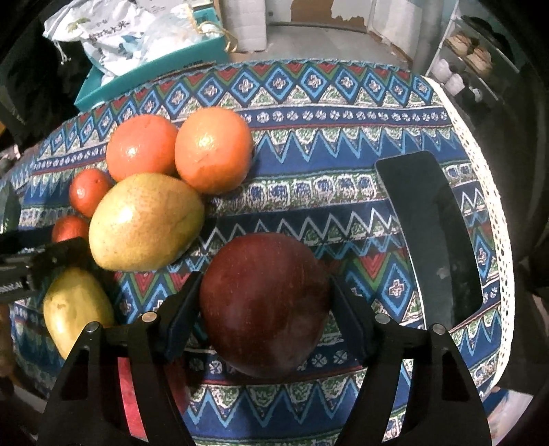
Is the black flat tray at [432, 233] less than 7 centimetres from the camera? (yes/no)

No.

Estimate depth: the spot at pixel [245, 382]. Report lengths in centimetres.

The spot at pixel [245, 382] sits about 11.5 centimetres away.

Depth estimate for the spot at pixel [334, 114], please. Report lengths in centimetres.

18.1 centimetres, roughly.

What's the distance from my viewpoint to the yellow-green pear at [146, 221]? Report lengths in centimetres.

9.9 centimetres from the camera.

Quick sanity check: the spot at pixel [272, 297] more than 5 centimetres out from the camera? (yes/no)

Yes.

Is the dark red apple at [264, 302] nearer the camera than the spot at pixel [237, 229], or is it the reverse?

Closer: the dark red apple at [264, 302]

